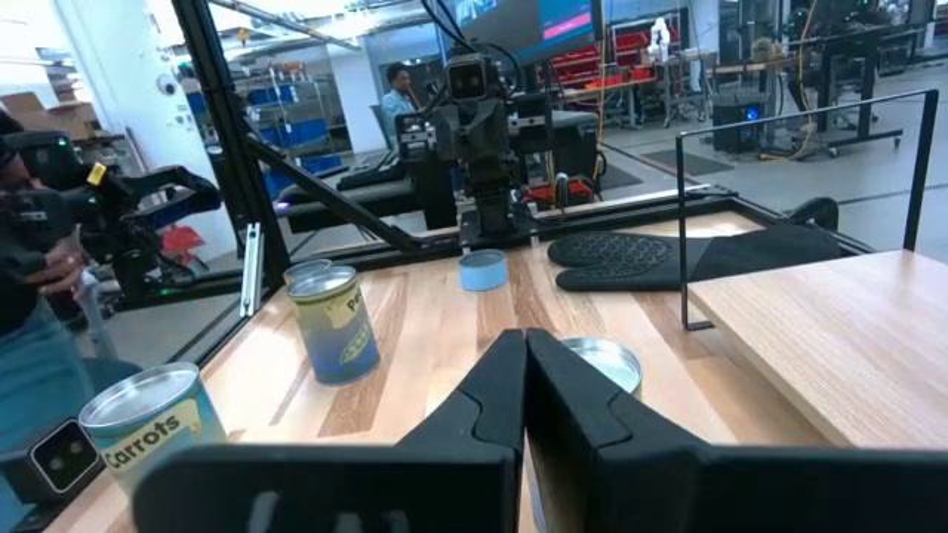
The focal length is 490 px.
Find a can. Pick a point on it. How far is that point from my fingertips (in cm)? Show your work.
Where the fingertips would meet: at (524, 352), depth ≈ 10.9 cm
Can: at (323, 290), depth ≈ 44.1 cm
Forward = object depth − fingertip depth = 44.1 − 10.9 = 33.2 cm
Right of the fingertips ≈ -15.1 cm
Down from the fingertips ≈ 0.0 cm
Total distance = √(forward² + right² + down²) = √(33.2² + (-15.1)² + 0.0²) = 36.5 cm
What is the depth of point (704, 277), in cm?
49.0
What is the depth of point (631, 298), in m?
0.524
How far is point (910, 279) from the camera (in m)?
0.368
